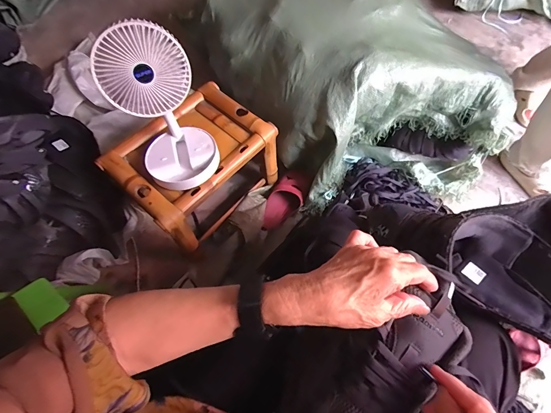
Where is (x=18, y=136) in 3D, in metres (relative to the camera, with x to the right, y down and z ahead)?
(-0.516, -0.142, 0.659)

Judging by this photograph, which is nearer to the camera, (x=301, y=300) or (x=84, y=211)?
(x=301, y=300)

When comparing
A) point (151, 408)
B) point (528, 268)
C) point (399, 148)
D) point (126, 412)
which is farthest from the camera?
point (399, 148)

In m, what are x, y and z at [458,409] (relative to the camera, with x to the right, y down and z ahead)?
(0.154, 0.170, 0.272)

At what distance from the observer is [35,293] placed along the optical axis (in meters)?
0.605

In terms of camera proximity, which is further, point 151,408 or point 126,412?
point 151,408

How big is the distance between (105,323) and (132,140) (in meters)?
0.604

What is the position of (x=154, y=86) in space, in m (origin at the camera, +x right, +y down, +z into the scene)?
(-0.229, -0.228, 0.608)

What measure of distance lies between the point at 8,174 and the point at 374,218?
69.8 centimetres

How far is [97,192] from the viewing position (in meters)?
0.811

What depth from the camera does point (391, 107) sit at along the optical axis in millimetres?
833

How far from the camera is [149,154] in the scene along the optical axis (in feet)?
2.461

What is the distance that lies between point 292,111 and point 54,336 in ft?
2.308

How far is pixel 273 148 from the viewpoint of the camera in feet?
2.749

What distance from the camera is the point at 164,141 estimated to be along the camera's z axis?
0.761 meters

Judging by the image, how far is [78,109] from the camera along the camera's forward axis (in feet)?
3.789

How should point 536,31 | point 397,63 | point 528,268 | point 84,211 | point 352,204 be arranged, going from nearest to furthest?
point 528,268 < point 352,204 < point 397,63 < point 84,211 < point 536,31

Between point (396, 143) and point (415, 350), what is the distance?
843 mm

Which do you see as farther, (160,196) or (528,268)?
(160,196)

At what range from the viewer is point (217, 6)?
0.999m

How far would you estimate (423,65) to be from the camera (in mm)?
751

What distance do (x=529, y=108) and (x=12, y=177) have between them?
155.9cm

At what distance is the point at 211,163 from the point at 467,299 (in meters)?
0.545
